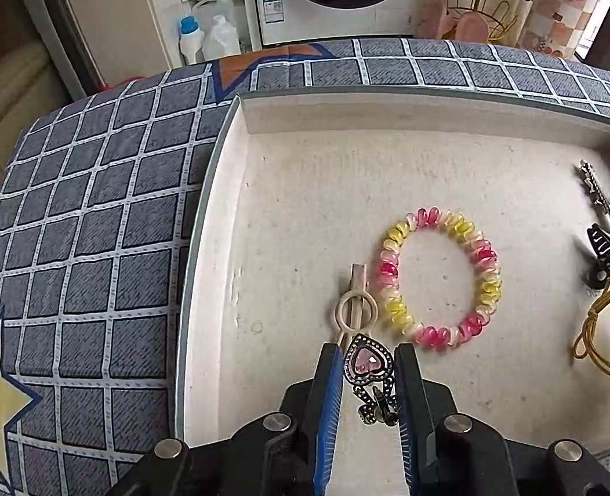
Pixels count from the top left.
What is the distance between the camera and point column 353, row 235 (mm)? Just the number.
184

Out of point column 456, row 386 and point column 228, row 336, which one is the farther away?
point column 228, row 336

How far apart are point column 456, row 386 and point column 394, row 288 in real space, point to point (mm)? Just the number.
54

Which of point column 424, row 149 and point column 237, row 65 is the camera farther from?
point column 237, row 65

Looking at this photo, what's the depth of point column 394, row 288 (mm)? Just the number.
160

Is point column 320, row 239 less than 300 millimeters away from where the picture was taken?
Yes.

